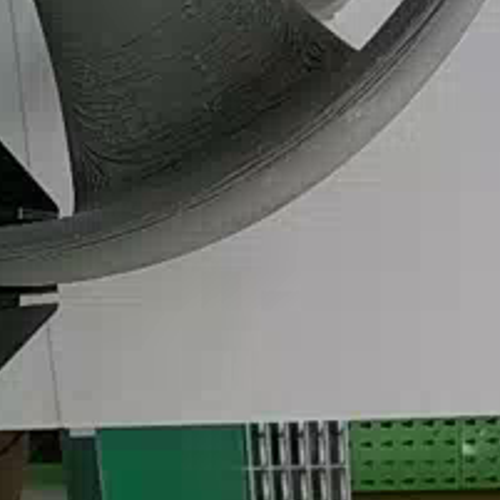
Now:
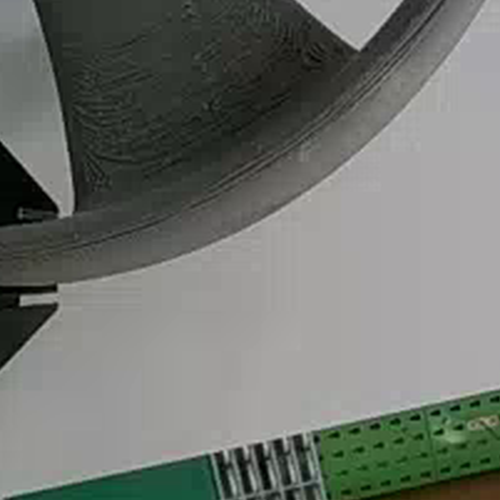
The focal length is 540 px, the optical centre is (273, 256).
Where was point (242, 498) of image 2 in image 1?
[269, 469]
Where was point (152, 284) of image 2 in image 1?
[269, 251]
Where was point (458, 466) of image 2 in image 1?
[484, 478]
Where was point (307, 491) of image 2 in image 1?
[333, 473]
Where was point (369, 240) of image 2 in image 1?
[488, 242]
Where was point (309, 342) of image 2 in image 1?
[410, 331]
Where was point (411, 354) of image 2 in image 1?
out of view
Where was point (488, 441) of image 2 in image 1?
out of view
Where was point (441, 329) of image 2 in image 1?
out of view
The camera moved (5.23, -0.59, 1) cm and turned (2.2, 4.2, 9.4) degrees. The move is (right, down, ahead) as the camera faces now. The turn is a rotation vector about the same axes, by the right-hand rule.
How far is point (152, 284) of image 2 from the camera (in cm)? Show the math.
Same point in image 1: (269, 251)
Lens distortion: small
Without the rotation = (269, 251) rotated by (-2.2, -4.2, -9.4) degrees = (230, 276)
Disparity in x = 230 − 152 = 78 px
Pixels from centre = 230 − 273 = -43 px
Depth = (focal length × move right − pixels from centre × move ahead) ÷ disparity = (540 × 5.23 − (-43) × 1) ÷ 78 = (2824.2 − (-43)) ÷ 78 = 2867.2 ÷ 78 = 36.8 cm
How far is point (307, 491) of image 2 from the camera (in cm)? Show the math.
Same point in image 1: (333, 473)
Lens distortion: small
Without the rotation = (333, 473) rotated by (-2.2, -4.2, -9.4) degrees = (331, 486)
Disparity in x = 331 − 307 = 24 px
Pixels from centre = 331 − 273 = 58 px
Depth = (focal length × move right − pixels from centre × move ahead) ÷ disparity = (540 × 5.23 − 58 × 1) ÷ 24 = (2824.2 − 58) ÷ 24 = 2766.2 ÷ 24 = 115.3 cm
